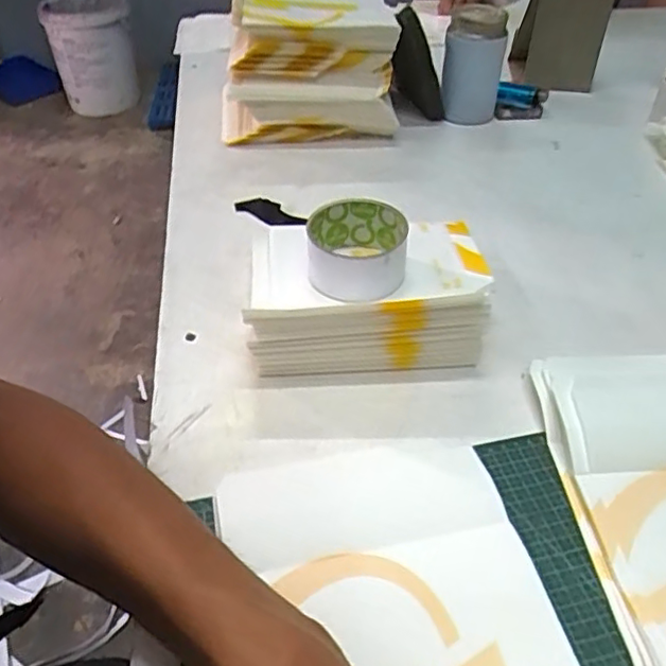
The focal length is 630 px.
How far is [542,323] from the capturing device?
552 millimetres

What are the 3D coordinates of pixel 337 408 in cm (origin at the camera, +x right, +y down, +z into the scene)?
(0.4, 5.7, 47.3)

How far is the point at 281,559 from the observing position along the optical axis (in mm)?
371

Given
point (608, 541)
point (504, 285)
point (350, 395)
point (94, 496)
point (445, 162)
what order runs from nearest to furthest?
1. point (94, 496)
2. point (608, 541)
3. point (350, 395)
4. point (504, 285)
5. point (445, 162)

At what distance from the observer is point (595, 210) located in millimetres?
709

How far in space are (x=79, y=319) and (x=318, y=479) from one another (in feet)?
4.58

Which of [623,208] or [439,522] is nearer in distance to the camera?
[439,522]

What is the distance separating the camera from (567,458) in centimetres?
43.7

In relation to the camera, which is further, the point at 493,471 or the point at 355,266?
the point at 355,266

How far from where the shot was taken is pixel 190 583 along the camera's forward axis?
0.926 feet

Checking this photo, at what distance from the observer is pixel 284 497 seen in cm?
40.5

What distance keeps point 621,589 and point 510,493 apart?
0.275 feet

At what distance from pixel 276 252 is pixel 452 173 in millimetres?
292

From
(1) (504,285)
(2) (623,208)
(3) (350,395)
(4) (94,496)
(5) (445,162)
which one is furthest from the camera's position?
(5) (445,162)

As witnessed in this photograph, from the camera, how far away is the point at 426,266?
0.56 metres

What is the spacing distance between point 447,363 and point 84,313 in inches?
54.51

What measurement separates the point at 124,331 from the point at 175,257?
41.53 inches

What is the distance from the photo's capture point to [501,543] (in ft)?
1.25

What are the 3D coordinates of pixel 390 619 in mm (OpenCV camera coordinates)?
(32, 158, 348)

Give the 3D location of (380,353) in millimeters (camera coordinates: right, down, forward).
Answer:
(36, 16, 487)

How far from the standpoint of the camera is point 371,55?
2.709 feet

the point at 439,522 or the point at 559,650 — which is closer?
the point at 559,650

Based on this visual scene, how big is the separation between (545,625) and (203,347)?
0.32m
